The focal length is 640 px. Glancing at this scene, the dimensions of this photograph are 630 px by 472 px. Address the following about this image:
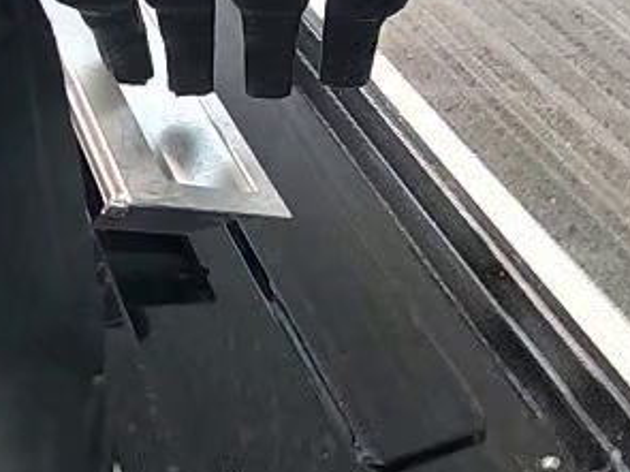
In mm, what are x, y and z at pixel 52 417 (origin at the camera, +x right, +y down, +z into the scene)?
(-28, 19, 68)

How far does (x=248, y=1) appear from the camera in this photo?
0.382 feet

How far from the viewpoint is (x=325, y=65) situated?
0.459 ft

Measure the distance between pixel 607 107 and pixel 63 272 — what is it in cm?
68.9

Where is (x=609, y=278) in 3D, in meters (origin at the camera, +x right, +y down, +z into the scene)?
(0.269, 0.036, 0.650)

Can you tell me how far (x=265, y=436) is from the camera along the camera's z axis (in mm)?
250

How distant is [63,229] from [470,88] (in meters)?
0.714

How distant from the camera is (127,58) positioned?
0.464ft

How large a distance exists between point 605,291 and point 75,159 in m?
0.657

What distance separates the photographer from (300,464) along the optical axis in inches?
10.02

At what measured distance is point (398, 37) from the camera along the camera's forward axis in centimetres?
79.5

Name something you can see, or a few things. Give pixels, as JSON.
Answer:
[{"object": "metal latch", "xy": [182, 156]}]

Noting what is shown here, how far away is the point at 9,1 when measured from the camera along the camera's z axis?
0.171 ft

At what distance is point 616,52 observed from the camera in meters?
0.663

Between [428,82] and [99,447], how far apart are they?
0.713 m
